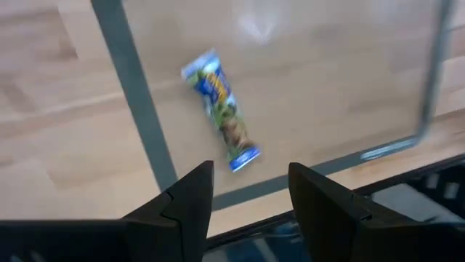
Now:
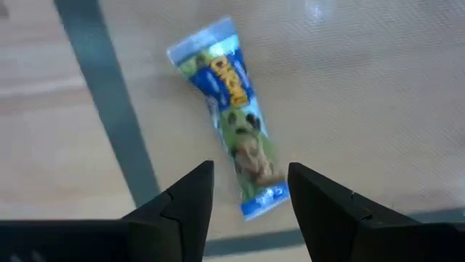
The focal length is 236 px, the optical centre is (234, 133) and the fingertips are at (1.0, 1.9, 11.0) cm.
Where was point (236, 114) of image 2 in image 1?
[222, 104]
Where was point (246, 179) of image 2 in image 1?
[231, 144]
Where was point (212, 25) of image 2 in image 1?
[205, 53]
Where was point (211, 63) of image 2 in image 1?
[206, 75]
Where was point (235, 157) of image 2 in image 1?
[223, 131]
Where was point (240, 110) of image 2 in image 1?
[224, 101]
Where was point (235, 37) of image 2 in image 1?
[218, 59]
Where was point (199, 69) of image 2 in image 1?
[199, 79]
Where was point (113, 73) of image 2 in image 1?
[142, 87]
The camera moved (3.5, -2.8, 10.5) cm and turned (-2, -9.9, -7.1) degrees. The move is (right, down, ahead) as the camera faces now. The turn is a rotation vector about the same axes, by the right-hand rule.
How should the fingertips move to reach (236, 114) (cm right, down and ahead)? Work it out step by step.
Match in image 1: (222, 104)
Lens distortion: small
Corrected for the turn = (222, 104) rotated by (2, 9.9, 7.1) degrees = (267, 97)
Shift in x = 267 - 236 = 31 px
Pixels from centre = 267 - 234 = 33 px
Depth = (focal length · move right - pixels from centre · move ahead) / shift = (236 · 3.5 - 33 · 10.5) / 31 = (826 - 346.5) / 31 = 479.5 / 31 = 15.5 cm
Right of the camera = (x - centre x) · depth / focal length = (236 - 234) · 15.5 / 236 = 0.1 cm
Down from the camera = (y - centre y) · depth / focal length = (114 - 133) · 15.5 / 236 = -1.2 cm
From the fingertips = (right, down, depth) - fingertips = (0.1, -1.2, 15.5) - (1.0, 1.9, 11.0) = (-0.9, -3.1, 4.5) cm
Between the fingers? no
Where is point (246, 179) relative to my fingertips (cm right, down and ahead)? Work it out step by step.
Match in image 1: (231, 144)
Lens distortion: small
Corrected for the turn = (231, 144) rotated by (2, 9.9, 7.1) degrees = (271, 138)
Shift in y = 138 - 179 = -41 px
Pixels from centre = 138 - 133 = 5 px
Depth = (focal length · move down - pixels from centre · move ahead) / shift = (236 · (-2.8) - 5 · 10.5) / (-41) = (-660.8 - 52.5) / (-41) = -713.3 / (-41) = 17.4 cm
Right of the camera = (x - centre x) · depth / focal length = (246 - 234) · 17.4 / 236 = 0.9 cm
Down from the camera = (y - centre y) · depth / focal length = (179 - 133) · 17.4 / 236 = 3.4 cm
From the fingertips = (right, down, depth) - fingertips = (0.9, 3.4, 17.4) - (1.0, 1.9, 11.0) = (-0.1, 1.5, 6.4) cm
Between the fingers? no
